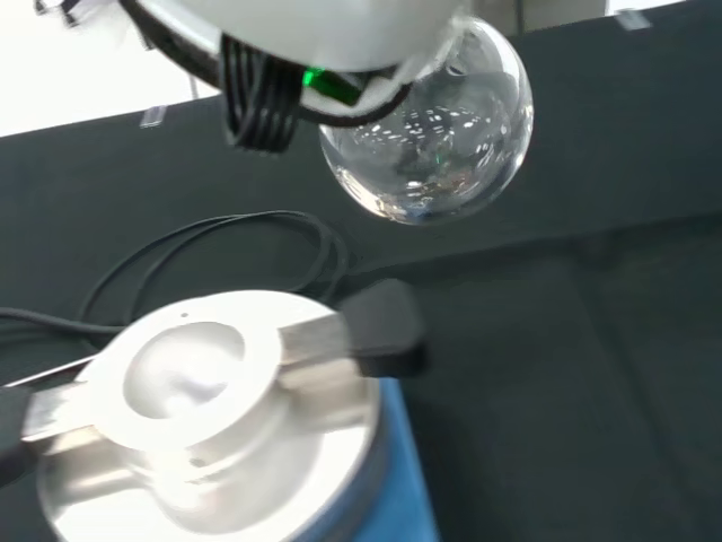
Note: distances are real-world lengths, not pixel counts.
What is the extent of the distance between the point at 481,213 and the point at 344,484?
11.55 inches

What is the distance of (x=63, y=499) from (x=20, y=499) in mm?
130

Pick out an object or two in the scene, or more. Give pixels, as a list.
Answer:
- round-bottom flask (429,140)

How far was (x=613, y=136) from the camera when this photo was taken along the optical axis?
56.0cm

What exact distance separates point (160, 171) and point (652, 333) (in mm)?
432

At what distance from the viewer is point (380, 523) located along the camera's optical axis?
0.278 meters

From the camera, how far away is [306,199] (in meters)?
0.555

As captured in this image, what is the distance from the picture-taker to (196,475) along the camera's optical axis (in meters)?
0.257

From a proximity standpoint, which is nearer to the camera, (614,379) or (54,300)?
(614,379)

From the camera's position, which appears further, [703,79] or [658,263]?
[703,79]

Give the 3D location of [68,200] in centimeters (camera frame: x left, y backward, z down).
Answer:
(25.8, -60.5, -6.3)

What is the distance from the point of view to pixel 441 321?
0.433m

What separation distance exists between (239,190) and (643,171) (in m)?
0.319

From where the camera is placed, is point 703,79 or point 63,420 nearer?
point 63,420

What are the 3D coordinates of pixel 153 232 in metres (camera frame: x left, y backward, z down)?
(0.168, -0.552, -0.032)

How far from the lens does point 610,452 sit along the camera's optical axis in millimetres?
348

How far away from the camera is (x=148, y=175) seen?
0.618 m

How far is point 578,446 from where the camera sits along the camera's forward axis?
35.4cm
